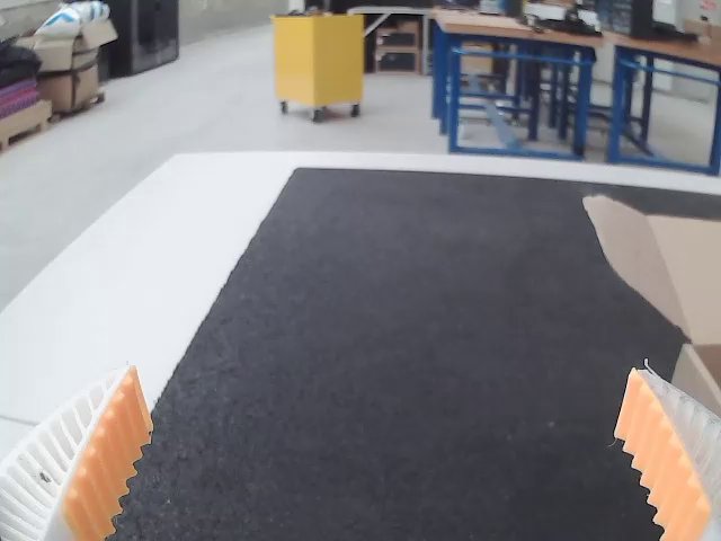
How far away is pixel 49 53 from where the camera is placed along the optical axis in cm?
429.8

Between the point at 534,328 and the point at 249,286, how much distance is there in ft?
0.90

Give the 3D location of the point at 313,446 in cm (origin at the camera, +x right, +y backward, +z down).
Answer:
(-4.9, -39.4, 10.8)

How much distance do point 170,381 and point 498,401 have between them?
249mm

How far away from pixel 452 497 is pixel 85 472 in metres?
0.29

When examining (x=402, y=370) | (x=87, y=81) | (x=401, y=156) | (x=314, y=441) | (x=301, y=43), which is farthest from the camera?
(x=87, y=81)

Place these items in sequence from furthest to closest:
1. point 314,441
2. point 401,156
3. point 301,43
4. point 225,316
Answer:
point 301,43 > point 401,156 > point 225,316 > point 314,441

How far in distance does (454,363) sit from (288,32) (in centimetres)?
428.5

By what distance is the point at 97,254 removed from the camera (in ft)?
2.18

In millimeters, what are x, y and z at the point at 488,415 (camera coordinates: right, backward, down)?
(71, -428, 94)

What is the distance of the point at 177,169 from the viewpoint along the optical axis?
3.200ft

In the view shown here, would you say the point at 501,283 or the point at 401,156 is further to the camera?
the point at 401,156

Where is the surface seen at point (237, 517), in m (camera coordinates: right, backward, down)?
(-0.089, -0.331, 0.138)

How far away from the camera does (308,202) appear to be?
81.9cm

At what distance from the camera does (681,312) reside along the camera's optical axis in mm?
360

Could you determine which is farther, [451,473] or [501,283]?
[501,283]

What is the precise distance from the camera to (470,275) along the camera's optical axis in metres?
0.63

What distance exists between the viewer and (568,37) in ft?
9.43

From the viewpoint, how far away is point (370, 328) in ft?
1.75

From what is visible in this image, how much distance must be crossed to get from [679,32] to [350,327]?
12.601ft

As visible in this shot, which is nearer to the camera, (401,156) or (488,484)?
(488,484)

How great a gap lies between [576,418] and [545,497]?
0.285 ft

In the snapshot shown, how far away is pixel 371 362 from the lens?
1.595ft
